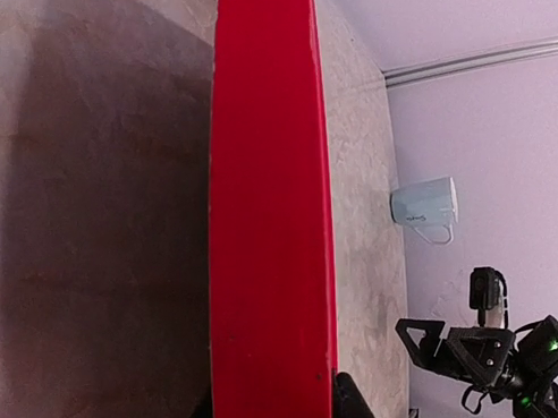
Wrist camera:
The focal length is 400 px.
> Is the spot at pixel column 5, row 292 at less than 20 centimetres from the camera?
Yep.
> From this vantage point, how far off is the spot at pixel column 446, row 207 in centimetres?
62.0 centimetres.
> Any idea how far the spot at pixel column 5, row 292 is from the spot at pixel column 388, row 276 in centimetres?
56.9 centimetres.
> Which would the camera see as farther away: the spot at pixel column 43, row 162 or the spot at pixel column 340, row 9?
The spot at pixel column 340, row 9.
